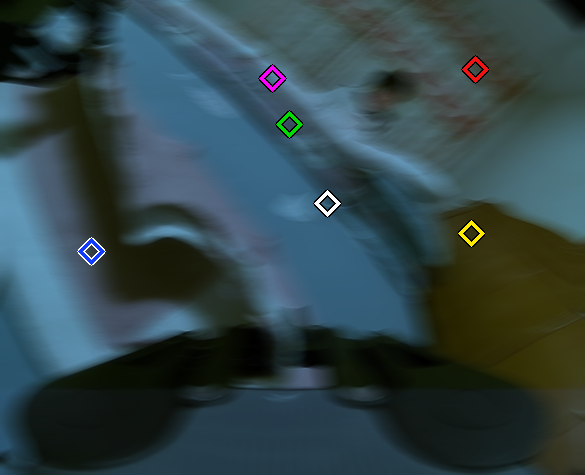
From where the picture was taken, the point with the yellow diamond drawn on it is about 101.0 cm away.
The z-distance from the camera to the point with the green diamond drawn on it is 87.1 cm.
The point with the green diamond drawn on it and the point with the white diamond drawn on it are 31.8 cm apart.
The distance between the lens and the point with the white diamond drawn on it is 81.9 cm.
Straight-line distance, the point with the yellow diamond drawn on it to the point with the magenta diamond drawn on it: 104.9 cm.
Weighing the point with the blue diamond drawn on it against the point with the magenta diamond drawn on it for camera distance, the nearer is the point with the blue diamond drawn on it.
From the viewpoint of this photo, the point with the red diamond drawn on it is 153.2 cm away.
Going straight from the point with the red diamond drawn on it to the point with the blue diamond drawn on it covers 280.0 cm.
